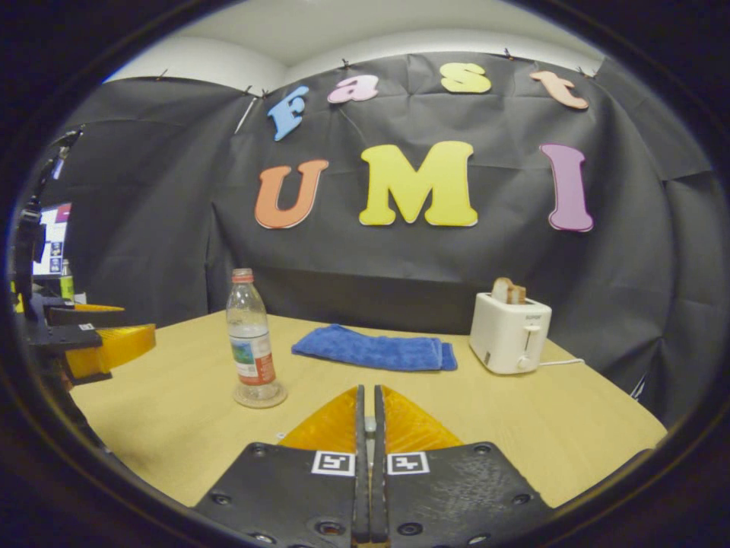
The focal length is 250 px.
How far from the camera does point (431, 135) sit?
0.682 m

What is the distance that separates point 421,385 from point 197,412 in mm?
389

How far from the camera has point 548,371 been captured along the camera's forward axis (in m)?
0.402

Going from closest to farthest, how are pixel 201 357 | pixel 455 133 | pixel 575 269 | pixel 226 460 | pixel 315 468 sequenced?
pixel 315 468, pixel 226 460, pixel 201 357, pixel 575 269, pixel 455 133

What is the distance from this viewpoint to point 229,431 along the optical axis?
226 mm

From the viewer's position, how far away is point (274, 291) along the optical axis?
91.9cm

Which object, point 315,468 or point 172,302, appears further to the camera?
point 172,302

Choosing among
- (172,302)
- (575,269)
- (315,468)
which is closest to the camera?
(315,468)

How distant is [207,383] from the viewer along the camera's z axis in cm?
34.5

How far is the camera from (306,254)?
853mm

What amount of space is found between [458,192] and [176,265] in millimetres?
1095

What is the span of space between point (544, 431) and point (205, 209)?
1292 mm

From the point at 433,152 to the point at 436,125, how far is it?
134 millimetres

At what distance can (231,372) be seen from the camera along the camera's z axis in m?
0.402

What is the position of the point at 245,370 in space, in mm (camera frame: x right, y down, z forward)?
(-170, 149, 299)

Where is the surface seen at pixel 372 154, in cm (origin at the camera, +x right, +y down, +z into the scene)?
(2.6, -46.0, 76.3)

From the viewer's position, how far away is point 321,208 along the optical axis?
83.8cm

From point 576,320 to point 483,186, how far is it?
0.540 meters

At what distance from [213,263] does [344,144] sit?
779 millimetres

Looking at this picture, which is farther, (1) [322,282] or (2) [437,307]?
(1) [322,282]

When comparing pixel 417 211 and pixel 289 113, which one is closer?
pixel 417 211

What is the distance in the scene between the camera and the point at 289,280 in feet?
2.908

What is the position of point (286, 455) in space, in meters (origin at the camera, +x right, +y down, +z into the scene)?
(-0.027, 0.068, 0.059)
